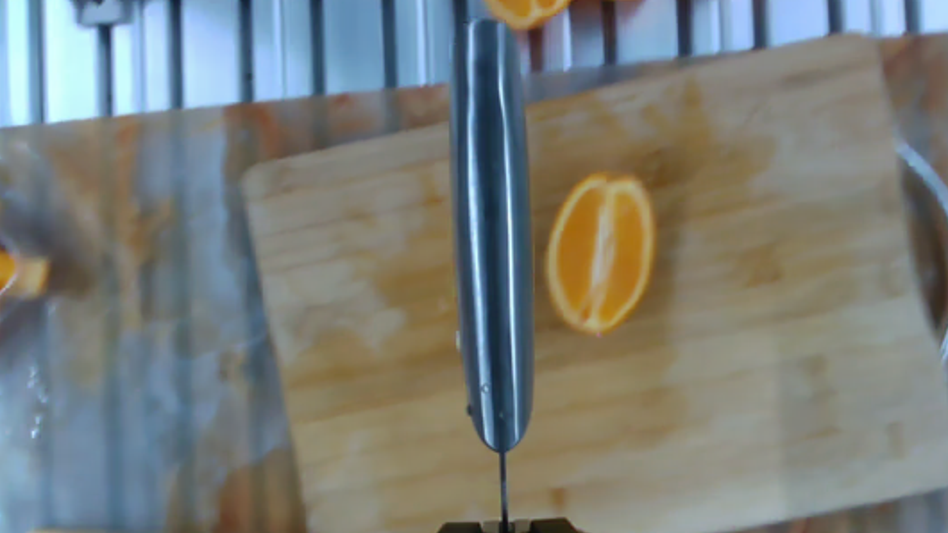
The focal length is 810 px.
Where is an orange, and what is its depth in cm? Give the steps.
Pixel: (603, 236)
Opposite edges: (589, 331), (611, 173)
Size in pixels = sqrt((611 - 589)**2 + (331 - 173)**2) = 160 px
Real size ~ 7.6 cm
Depth = focal length * real size / size in pixels = 810 * 7.6 / 160 = 38.5 cm
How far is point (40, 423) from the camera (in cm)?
45.1
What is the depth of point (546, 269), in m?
0.417
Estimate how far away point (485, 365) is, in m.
0.156
